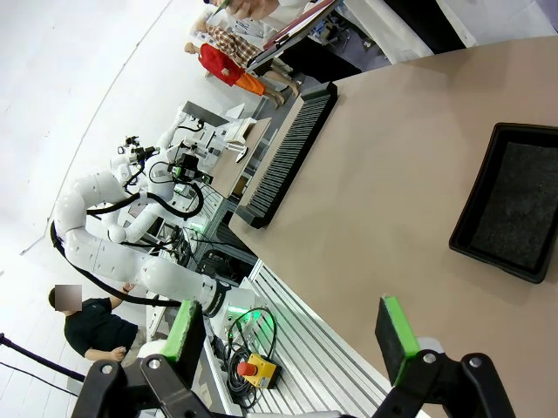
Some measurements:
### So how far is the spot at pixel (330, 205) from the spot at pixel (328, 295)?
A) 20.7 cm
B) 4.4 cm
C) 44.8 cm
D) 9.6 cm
A)

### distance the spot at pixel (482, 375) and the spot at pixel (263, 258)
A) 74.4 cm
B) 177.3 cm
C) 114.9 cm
A)

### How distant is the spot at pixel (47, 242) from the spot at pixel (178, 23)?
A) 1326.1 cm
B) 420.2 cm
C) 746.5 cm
B)

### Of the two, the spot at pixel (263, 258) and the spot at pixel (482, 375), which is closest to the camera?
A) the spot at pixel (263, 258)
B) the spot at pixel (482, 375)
B)

